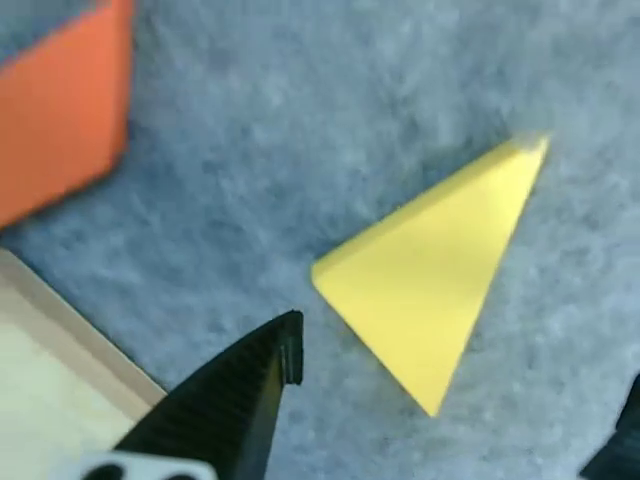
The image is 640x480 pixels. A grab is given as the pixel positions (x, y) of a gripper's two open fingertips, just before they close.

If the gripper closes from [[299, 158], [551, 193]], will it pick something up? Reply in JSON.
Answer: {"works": false, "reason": "slips"}

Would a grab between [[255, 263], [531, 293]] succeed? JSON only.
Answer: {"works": true}

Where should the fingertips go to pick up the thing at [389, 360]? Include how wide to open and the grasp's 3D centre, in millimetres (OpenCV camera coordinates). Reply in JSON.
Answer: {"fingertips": [[250, 257], [524, 321]], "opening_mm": 87, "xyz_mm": [19, 15, 131]}

